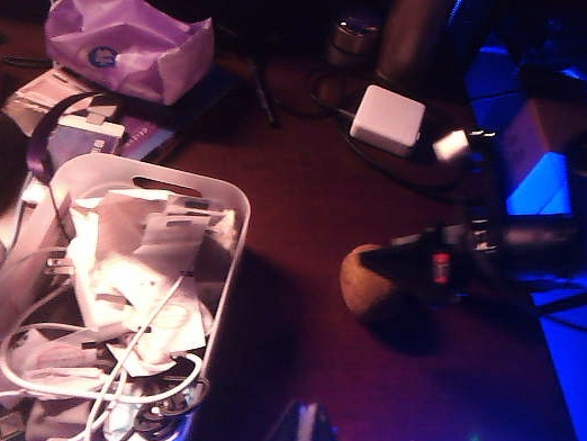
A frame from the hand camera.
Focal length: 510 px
* **required jaw opening for the purple bag:** 3.7 in.
* **camera range to the purple bag:** 20.0 in.
* **the metal bottle camera depth:** 23.4 in.
